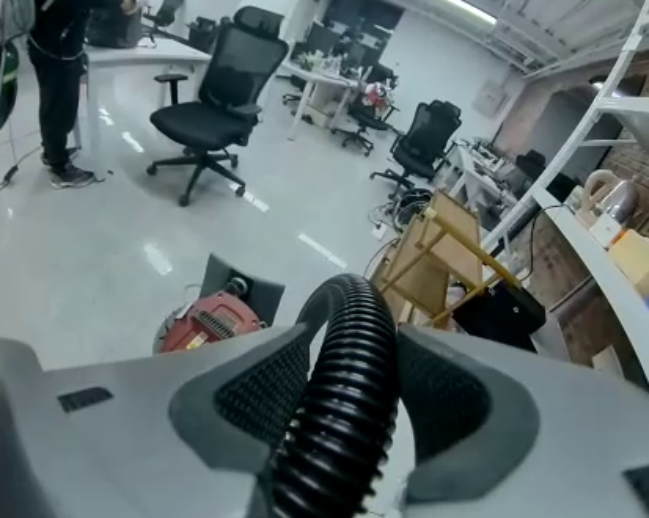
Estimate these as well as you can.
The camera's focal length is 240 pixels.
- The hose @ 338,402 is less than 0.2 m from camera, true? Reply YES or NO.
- YES
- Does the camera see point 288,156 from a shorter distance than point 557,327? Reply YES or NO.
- NO
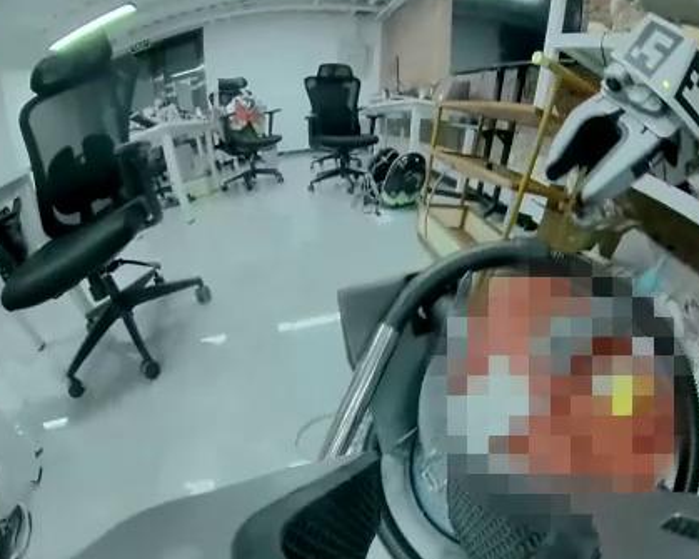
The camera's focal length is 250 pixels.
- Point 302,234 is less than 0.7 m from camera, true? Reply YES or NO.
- NO
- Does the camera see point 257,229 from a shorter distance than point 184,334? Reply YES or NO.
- NO
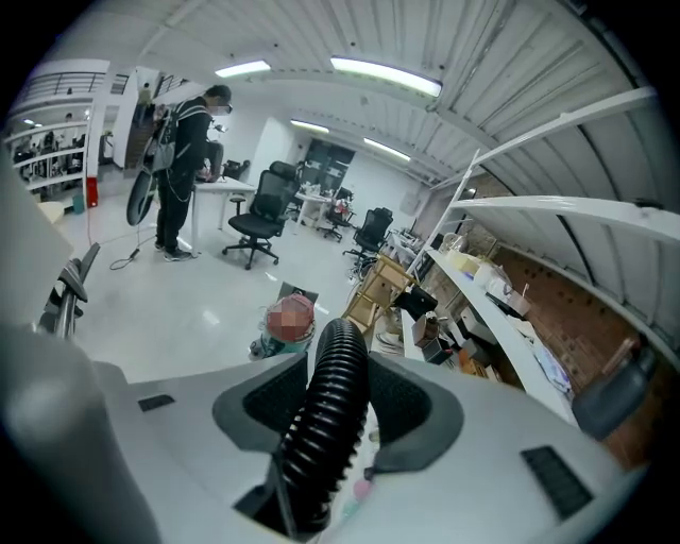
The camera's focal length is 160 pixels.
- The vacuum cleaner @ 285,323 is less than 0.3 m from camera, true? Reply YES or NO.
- NO
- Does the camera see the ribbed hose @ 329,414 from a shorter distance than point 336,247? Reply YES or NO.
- YES
